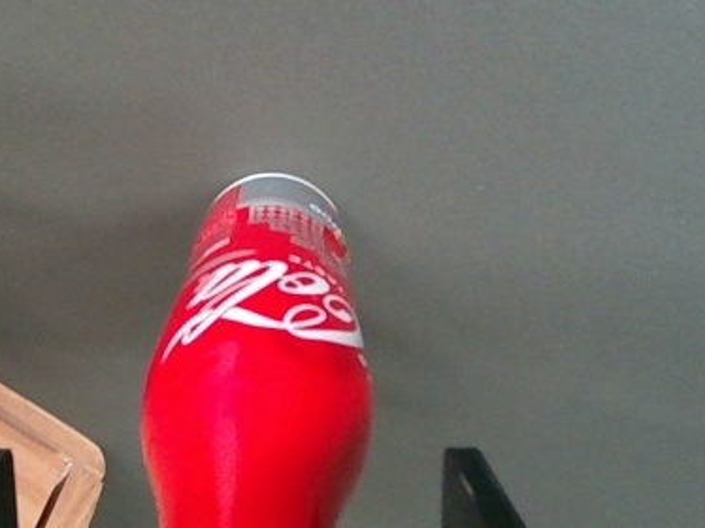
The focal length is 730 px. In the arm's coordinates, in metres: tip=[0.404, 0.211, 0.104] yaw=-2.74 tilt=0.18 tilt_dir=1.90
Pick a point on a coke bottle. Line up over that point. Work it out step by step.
Coke bottle: at (262, 408)
Where the gripper would land: (245, 256)
Error right in the picture ≈ 0.010 m
Error up in the picture ≈ 0.020 m (as if seen from straight overhead; perspective puts the point's pixel below the landing spot)
Picture right, in the arm's axes = (cos(yaw), sin(yaw)) = (cos(-2.74), sin(-2.74)) = (-0.920, -0.391)
Picture up, in the arm's axes = (-sin(yaw), cos(yaw)) = (0.391, -0.920)
Move = error right · picture right + error up · picture up = 0.010 · (-0.920, -0.391) + 0.020 · (0.391, -0.920) = (-0.001, -0.022) m
Goal = tip + move = (0.404, 0.211) + (-0.001, -0.022) = (0.403, 0.189) m
Distance to move = √((-0.001)² + (-0.022)²) = 0.022 m
Lined up to begin with (within 0.02 m)? 0.022 ≥ 0.02, so no
